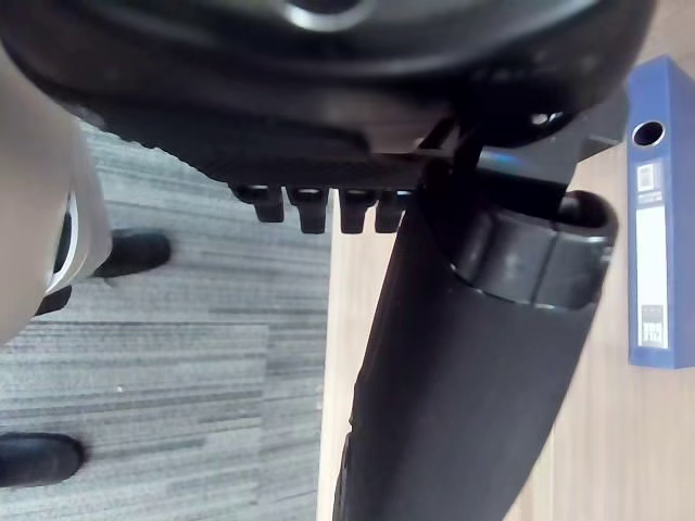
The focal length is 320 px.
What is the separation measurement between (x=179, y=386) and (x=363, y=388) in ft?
1.928

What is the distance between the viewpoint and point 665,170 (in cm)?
30.5

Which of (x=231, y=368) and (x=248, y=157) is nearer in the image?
(x=248, y=157)

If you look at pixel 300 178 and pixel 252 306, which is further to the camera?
pixel 252 306

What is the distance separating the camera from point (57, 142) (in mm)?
131

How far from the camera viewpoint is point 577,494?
269mm

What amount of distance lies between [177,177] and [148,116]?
0.593 m

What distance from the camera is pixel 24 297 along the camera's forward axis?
13.1 centimetres

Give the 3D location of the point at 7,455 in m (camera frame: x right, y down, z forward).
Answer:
(-0.467, 0.235, 0.412)

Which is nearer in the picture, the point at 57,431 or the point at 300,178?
the point at 300,178

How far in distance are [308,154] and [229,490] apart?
67.6 cm

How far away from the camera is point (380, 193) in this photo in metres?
0.111

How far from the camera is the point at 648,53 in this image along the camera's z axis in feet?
1.015

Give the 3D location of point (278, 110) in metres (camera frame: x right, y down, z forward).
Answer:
(-0.012, -0.024, 0.047)

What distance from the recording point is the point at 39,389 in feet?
1.499

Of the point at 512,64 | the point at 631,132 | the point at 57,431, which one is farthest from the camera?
the point at 57,431

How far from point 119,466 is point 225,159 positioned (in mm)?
631

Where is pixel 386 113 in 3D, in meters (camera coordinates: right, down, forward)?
(0.004, -0.025, 0.049)

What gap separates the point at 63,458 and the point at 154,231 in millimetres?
349

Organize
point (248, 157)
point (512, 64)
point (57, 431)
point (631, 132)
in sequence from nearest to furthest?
1. point (512, 64)
2. point (248, 157)
3. point (631, 132)
4. point (57, 431)

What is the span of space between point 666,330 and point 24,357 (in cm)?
77.3

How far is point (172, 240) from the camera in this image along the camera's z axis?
545mm

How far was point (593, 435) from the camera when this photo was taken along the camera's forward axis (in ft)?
0.932
